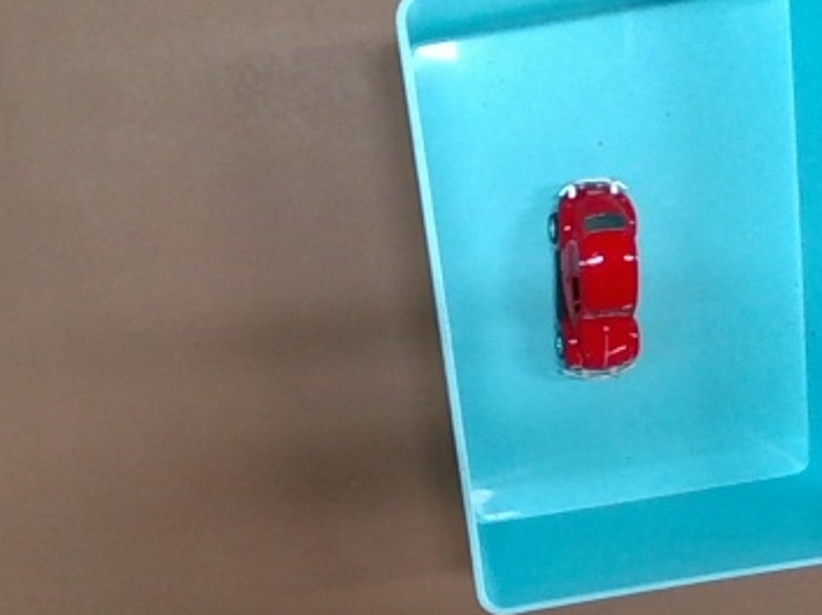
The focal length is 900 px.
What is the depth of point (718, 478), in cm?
56.9
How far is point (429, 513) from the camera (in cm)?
57.4
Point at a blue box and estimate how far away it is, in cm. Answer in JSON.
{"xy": [723, 73], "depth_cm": 51.1}
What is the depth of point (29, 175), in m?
0.523
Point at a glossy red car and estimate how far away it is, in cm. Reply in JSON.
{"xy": [592, 222], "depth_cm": 49.7}
